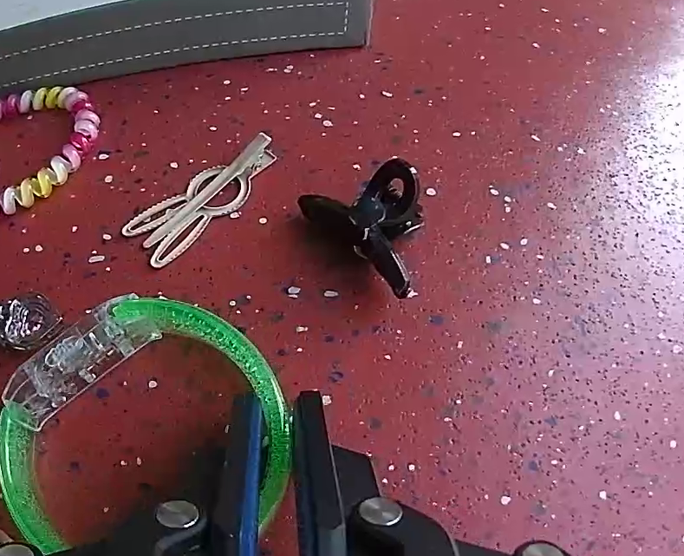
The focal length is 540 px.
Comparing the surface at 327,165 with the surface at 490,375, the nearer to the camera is the surface at 490,375.
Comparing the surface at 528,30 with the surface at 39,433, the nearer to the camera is the surface at 39,433.
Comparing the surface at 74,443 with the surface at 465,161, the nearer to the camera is the surface at 74,443.
